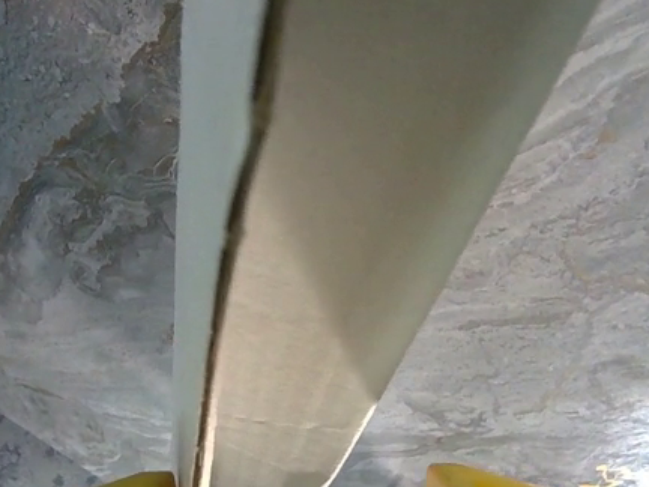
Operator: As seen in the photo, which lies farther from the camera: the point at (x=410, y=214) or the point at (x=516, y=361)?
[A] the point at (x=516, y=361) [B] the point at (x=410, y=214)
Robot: [A] the point at (x=516, y=361)
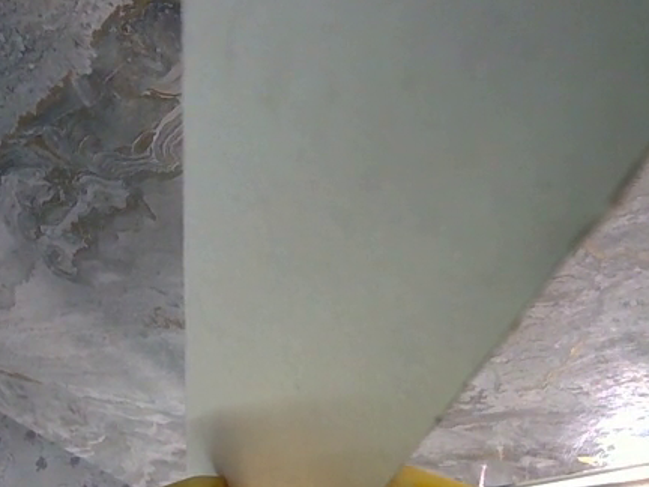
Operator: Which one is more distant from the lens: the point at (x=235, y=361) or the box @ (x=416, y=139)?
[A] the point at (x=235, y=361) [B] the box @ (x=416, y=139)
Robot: [A] the point at (x=235, y=361)
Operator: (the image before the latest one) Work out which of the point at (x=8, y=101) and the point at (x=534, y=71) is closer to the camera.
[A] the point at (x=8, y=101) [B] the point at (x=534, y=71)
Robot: [B] the point at (x=534, y=71)
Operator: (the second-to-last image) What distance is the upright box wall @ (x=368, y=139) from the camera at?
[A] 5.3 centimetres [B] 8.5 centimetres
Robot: [A] 5.3 centimetres
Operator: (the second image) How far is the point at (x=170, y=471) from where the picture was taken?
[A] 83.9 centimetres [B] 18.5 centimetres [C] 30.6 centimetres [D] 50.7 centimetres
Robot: [D] 50.7 centimetres
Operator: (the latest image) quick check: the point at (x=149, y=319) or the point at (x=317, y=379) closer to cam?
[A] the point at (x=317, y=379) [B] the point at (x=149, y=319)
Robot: [A] the point at (x=317, y=379)
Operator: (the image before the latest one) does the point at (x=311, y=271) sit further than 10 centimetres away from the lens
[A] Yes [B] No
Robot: [B] No
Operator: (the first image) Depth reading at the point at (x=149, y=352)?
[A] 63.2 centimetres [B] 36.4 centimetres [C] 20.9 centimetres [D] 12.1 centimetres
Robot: [B] 36.4 centimetres
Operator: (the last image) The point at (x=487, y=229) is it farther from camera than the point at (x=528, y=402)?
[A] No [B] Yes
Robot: [A] No
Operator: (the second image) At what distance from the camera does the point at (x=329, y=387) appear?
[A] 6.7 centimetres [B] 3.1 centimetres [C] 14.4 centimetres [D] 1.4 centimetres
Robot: [A] 6.7 centimetres
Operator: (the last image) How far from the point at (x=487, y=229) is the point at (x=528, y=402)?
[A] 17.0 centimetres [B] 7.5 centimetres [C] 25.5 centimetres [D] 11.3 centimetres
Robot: [C] 25.5 centimetres
